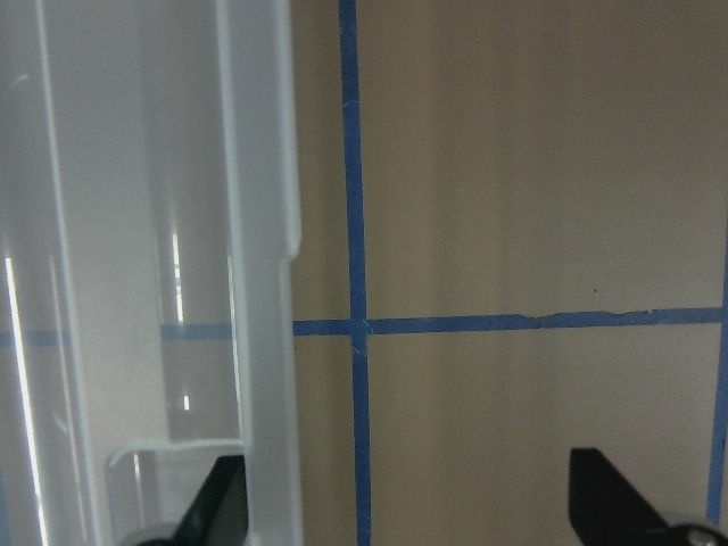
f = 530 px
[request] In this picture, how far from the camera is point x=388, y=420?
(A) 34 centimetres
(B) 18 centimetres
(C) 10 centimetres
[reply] (A) 34 centimetres
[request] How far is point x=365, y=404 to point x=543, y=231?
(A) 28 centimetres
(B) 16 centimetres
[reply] (B) 16 centimetres
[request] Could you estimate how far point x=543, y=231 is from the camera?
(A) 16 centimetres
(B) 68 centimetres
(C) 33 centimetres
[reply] (C) 33 centimetres
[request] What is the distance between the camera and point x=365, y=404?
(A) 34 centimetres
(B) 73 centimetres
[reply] (A) 34 centimetres
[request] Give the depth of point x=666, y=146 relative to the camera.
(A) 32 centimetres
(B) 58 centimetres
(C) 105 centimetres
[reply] (A) 32 centimetres
